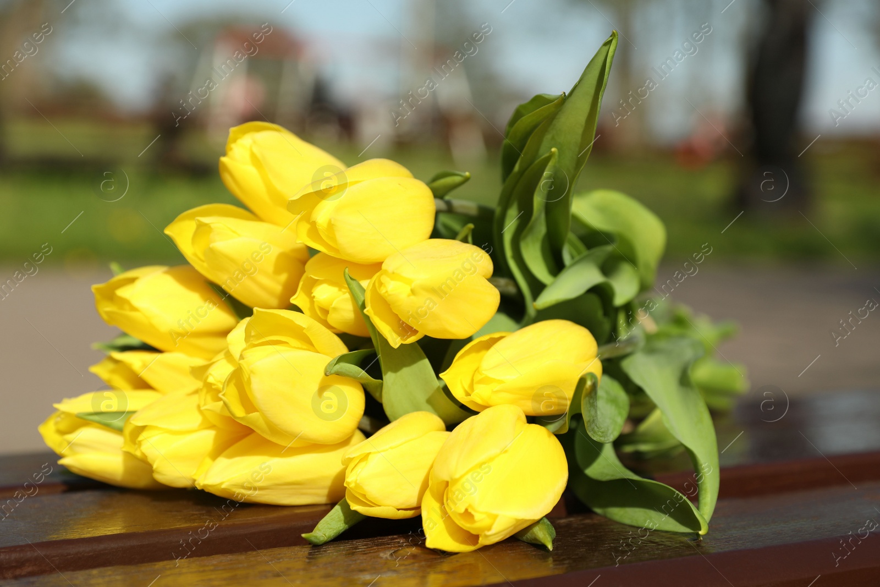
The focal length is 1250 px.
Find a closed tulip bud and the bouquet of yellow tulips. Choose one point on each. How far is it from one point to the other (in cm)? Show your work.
Closed tulip bud: at (278, 472), depth ≈ 50.6 cm
Bouquet of yellow tulips: at (409, 344), depth ≈ 49.7 cm
Difference in the image plane ≈ 7.5 cm
Depth difference = 50.6 − 49.7 = 0.9 cm
Distance = √(difference in the image plane² + depth difference²) = √(7.5² + 0.9²) = 7.6 cm
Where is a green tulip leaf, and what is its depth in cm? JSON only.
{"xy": [576, 138], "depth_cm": 51.9}
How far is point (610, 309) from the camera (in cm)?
56.1
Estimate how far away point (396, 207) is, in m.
0.500
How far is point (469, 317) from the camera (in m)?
0.491
